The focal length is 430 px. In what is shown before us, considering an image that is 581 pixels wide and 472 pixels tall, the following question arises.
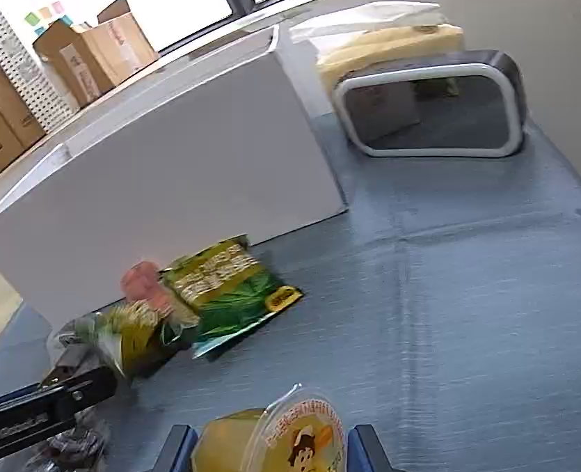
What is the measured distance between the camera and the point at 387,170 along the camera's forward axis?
31.7 cm

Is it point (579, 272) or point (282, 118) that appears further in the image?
point (282, 118)

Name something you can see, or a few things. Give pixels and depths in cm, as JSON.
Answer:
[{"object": "grey-rimmed bin", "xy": [437, 111], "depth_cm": 32.9}, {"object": "white box", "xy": [165, 173], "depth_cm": 27.2}]

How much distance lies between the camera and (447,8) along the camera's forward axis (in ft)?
1.501

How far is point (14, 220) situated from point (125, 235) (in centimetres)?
9.4

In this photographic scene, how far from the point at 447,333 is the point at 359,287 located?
0.060 m

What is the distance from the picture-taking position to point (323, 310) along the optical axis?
0.222 m

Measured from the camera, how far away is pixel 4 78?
807mm

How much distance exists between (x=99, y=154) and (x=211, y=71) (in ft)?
0.683

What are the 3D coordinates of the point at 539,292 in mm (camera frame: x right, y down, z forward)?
(115, 21, 173)

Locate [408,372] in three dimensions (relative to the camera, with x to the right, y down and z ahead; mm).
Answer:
(51, 56, 170)

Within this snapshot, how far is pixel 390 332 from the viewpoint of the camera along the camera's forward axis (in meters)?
0.192

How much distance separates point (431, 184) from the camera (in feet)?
0.914

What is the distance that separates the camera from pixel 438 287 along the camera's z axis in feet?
0.662

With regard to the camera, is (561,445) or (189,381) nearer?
(561,445)

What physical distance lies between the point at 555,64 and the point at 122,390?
0.611 meters

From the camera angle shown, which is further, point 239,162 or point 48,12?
point 48,12

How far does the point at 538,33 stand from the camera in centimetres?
44.5
